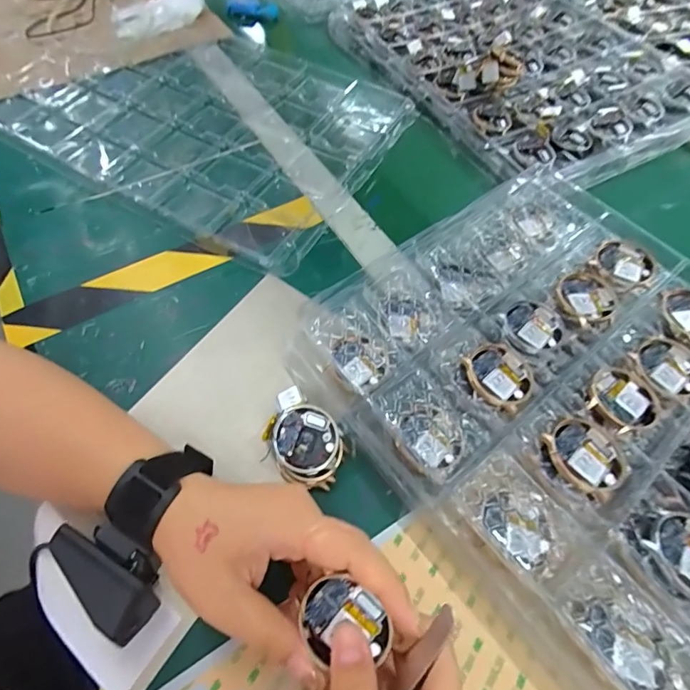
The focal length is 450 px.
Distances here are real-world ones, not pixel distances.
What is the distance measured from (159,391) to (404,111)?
16.31 inches

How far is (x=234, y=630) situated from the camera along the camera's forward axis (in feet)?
0.739

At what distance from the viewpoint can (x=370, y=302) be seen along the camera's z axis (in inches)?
13.66

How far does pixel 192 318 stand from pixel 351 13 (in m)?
0.562

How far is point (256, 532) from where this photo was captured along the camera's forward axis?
0.752 feet

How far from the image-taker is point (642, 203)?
0.505 metres

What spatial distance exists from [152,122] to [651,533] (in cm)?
57.5

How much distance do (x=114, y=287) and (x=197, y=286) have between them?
0.075m

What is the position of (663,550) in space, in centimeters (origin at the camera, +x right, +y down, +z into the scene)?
(17.5, 11.2, 28.6)

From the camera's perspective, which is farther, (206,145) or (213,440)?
(206,145)

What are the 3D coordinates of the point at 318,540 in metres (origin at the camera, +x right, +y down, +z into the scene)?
(-0.015, 0.091, 0.226)

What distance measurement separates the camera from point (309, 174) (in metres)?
0.460

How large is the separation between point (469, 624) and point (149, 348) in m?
0.290

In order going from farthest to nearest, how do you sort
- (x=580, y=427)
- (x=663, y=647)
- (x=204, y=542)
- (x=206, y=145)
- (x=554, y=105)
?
1. (x=554, y=105)
2. (x=206, y=145)
3. (x=580, y=427)
4. (x=663, y=647)
5. (x=204, y=542)

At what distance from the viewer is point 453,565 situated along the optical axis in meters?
0.306

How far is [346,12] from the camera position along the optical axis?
63.6 centimetres

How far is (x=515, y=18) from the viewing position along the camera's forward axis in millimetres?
620

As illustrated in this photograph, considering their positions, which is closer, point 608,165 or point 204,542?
point 204,542

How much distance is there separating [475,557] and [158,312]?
0.970 ft

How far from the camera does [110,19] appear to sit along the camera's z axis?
1.898 ft

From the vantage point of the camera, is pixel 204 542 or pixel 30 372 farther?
pixel 30 372

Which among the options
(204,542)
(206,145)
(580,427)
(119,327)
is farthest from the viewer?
(206,145)

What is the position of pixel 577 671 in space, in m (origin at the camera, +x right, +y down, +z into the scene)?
(0.125, 0.178, 0.285)
